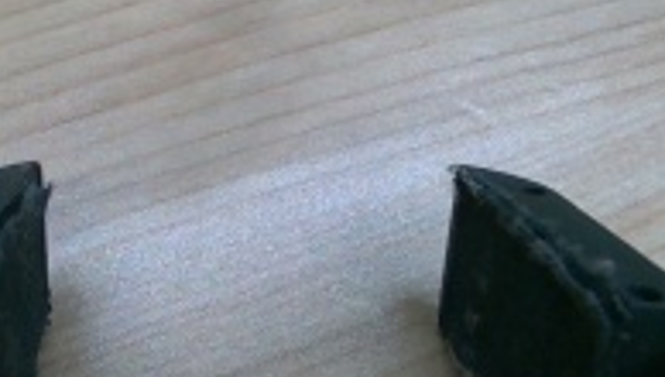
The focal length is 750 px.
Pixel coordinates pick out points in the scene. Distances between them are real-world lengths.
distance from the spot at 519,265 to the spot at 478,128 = 5 centimeters.
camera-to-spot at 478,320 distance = 9 centimeters.
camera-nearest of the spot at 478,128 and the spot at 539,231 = The spot at 539,231.
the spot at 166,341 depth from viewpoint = 10 centimeters.
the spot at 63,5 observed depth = 13 centimeters.
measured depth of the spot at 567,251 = 8 centimeters.
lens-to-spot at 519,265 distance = 8 centimeters.
